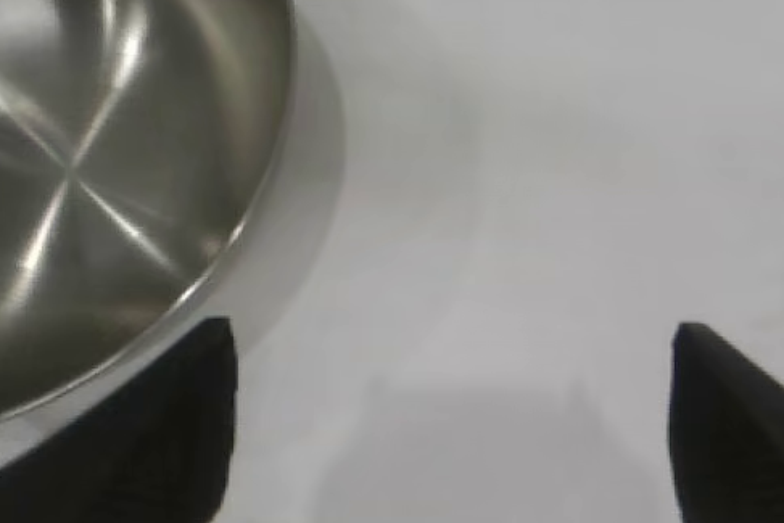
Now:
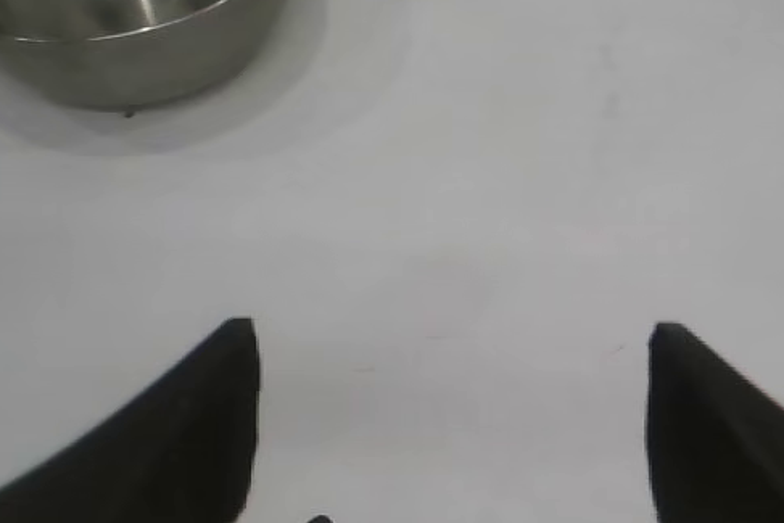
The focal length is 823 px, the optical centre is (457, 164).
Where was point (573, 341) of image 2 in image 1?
out of view
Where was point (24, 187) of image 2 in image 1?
out of view
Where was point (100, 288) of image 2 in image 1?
out of view
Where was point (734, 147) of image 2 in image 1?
out of view
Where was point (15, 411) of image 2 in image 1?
out of view
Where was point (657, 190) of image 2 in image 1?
out of view
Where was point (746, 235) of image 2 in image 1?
out of view
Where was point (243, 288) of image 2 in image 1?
out of view
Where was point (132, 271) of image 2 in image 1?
out of view
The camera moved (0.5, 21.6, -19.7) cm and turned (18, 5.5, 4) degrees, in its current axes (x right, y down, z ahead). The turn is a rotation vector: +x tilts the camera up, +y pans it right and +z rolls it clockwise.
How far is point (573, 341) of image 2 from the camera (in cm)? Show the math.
Match in image 1: out of view, so can't triangulate
Depth by eye ≈ 37.4 cm
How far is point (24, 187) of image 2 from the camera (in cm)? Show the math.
Match in image 1: out of view, so can't triangulate
Depth by eye ≈ 42.9 cm
